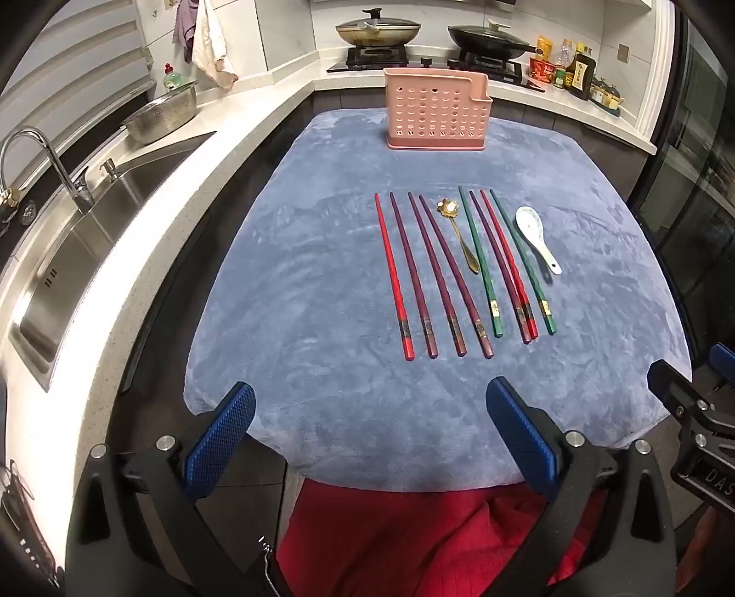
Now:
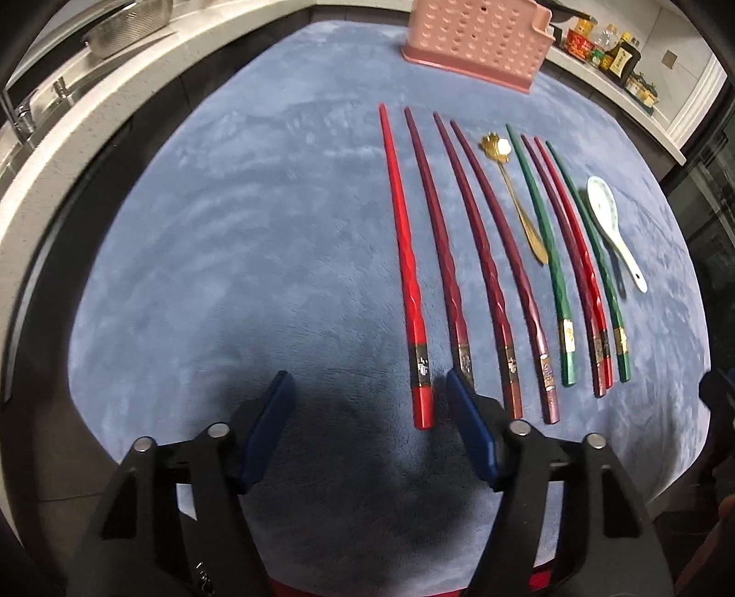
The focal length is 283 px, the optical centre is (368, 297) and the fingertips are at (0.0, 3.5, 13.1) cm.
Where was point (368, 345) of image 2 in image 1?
[379, 323]
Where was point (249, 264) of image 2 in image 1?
[316, 293]
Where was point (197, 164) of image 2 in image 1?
[271, 242]
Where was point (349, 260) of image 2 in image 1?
[366, 286]
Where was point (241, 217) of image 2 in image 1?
[307, 271]
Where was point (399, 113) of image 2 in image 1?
[387, 197]
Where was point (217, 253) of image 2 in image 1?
[296, 289]
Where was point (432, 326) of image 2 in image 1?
[411, 312]
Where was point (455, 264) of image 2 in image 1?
[421, 281]
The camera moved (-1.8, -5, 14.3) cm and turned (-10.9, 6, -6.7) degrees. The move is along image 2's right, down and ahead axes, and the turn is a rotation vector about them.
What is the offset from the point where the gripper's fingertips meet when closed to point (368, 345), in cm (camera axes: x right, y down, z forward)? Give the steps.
Same point in image 1: (379, 323)
Lens distortion: small
Without the rotation = (379, 323) rotated by (10.9, -6, 6.7) degrees = (349, 268)
Parallax in y = 268 - 345 = -77 px
Pixels from centre = 268 - 297 = -29 px
Depth = (focal length · move down - pixels from centre · move ahead) / parallax = (283 · (-5) - (-29) · 14.3) / (-77) = (-1415 - (-414.7)) / (-77) = -1000.3 / (-77) = 13.0 cm
Right of the camera = (x - centre x) · depth / focal length = (368 - 368) · 13.0 / 283 = 0.0 cm
Down from the camera = (y - centre y) · depth / focal length = (345 - 297) · 13.0 / 283 = 2.2 cm
Offset = (right, down, depth) - fingertips = (0.0, 2.2, 13.0) - (0.0, 3.5, 13.1) = (0.0, -1.3, -0.1) cm
Between the fingers? maybe
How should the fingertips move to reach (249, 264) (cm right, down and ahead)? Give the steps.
Same point in image 1: (316, 293)
Lens distortion: too large to triangulate
Depth by eye ≈ 14.1 cm
Right of the camera ≈ -6.4 cm
Down from the camera ≈ -1.8 cm
Offset = (right, down, depth) - fingertips = (-6.4, -1.8, 14.1) - (0.0, 3.5, 13.1) = (-6.4, -5.3, 1.0) cm
Between the fingers? no
